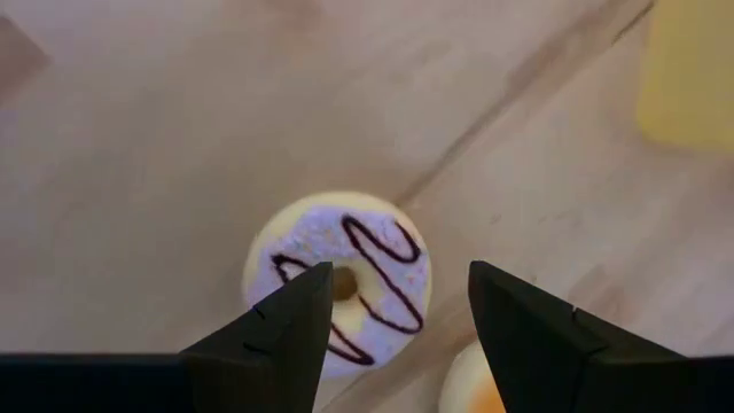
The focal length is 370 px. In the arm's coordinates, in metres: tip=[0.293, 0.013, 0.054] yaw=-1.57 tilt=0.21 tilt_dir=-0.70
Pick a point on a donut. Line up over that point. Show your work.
Donut: at (345, 228)
Where the gripper would land: (382, 240)
Gap right in the image ≈ -0.014 m
Gap up in the image ≈ 0.005 m
Image right, in the arm's axes = (cos(yaw), sin(yaw)) = (cos(-1.57), sin(-1.57)) = (0.001, -1.000)
Image up, in the arm's axes = (-sin(yaw), cos(yaw)) = (1.000, 0.001)
Move = gap right × image right + gap up × image up = -0.014 × (0.001, -1.000) + 0.005 × (1.000, 0.001) = (0.005, 0.014) m
New position = tip + move = (0.293, 0.013) + (0.005, 0.014) = (0.298, 0.027) m
Distance to move = √(0.005² + 0.014²) = 0.015 m
Lined up already (within 0.02 m)? 0.015 < 0.02, so yes
